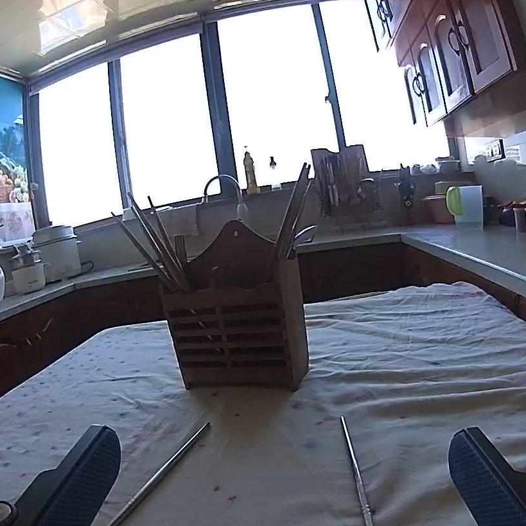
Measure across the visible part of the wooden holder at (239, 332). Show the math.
True span: about 18.5 cm
Edges: (223, 228), (241, 384)
Span in pixels = sqrt((241 - 223)^2 + (384 - 228)^2) = 157 px
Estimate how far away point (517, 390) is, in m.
0.307
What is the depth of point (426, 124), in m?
1.599
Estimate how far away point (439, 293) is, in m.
0.671
